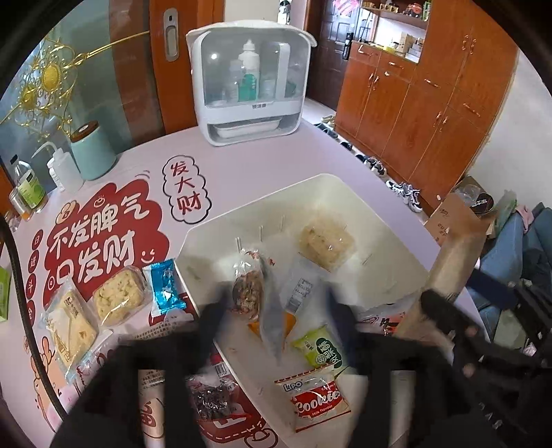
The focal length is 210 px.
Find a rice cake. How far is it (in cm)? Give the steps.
Location: (326, 241)
Edges: (305, 226), (345, 259)
Apparent size = sqrt((345 - 305)^2 + (259 - 226)^2) = 52 px
True size ≈ 7.5 cm
Distance = focal length * true size / apparent size = 210 * 7.5 / 52 = 30.3 cm
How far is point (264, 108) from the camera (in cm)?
39.7
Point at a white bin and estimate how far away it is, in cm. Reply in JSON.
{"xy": [390, 236], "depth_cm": 24.1}
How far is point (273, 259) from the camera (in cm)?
29.4
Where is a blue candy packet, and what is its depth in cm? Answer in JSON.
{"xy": [165, 289], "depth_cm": 23.8}
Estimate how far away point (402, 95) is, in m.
1.145
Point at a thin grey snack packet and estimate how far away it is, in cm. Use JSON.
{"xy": [272, 320], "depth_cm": 23.3}
